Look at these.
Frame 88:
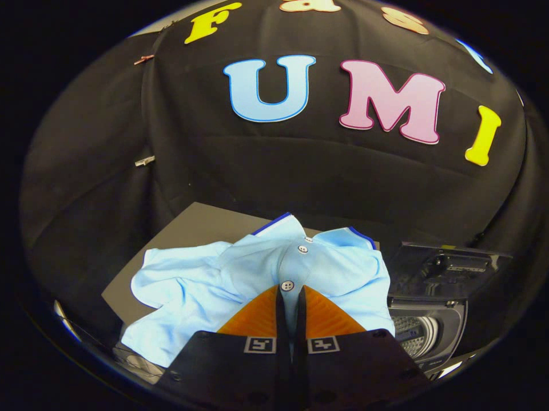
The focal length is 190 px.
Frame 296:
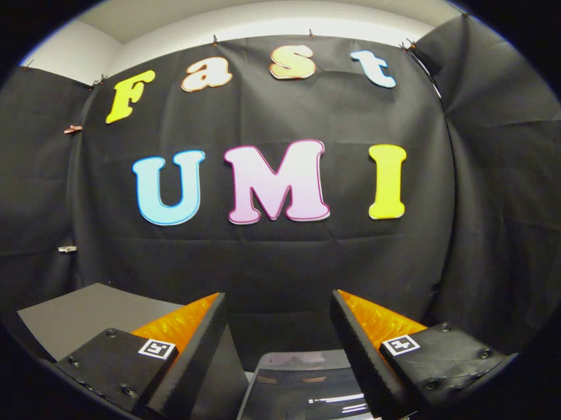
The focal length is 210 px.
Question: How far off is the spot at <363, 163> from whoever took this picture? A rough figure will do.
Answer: ~73 centimetres

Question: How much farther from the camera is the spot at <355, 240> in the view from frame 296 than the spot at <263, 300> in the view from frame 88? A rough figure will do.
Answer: 63 centimetres

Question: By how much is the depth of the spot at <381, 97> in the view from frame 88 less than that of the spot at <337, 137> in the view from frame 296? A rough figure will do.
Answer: 29 centimetres

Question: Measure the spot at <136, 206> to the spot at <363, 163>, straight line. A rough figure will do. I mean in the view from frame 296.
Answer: ~93 centimetres

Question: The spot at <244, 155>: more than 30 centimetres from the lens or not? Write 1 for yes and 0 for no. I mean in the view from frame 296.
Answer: 1

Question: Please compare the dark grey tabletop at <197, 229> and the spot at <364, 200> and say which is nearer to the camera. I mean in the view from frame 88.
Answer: The dark grey tabletop at <197, 229>

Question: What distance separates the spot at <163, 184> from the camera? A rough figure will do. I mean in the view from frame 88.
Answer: ~92 centimetres

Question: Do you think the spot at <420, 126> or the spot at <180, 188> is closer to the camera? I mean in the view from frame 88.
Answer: The spot at <420, 126>

